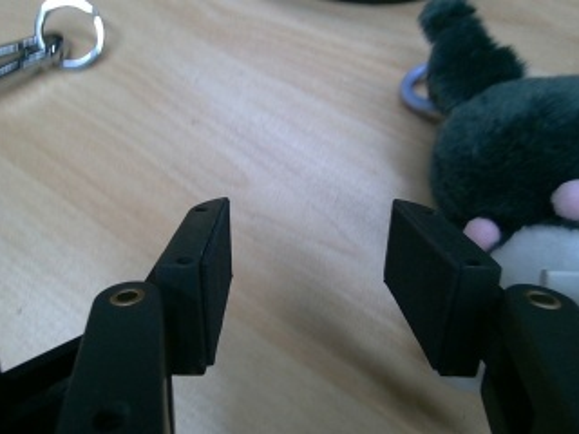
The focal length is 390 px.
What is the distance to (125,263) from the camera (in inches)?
5.43

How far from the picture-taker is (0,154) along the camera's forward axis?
0.153 m

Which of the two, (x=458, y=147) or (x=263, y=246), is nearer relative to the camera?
(x=458, y=147)

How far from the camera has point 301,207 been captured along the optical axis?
0.146 meters

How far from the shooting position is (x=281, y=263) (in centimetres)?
13.9

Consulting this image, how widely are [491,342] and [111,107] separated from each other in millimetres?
158

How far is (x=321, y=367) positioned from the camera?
12.7cm

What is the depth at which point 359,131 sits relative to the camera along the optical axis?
0.158m

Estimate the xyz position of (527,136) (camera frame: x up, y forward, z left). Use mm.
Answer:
(22, 107, -64)

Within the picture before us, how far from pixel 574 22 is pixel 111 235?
21.8 centimetres

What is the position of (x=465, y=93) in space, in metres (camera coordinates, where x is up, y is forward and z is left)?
(0.040, 0.128, -0.057)

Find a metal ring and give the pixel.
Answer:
[418, 89]

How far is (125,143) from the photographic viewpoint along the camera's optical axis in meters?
0.155

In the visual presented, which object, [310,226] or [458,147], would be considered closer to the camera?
[458,147]

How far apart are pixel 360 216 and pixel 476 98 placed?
0.175 feet

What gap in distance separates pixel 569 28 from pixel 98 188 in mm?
213

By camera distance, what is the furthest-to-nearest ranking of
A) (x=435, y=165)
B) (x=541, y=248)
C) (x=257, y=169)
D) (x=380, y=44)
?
(x=380, y=44), (x=257, y=169), (x=435, y=165), (x=541, y=248)

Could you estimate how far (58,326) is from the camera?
0.130 metres
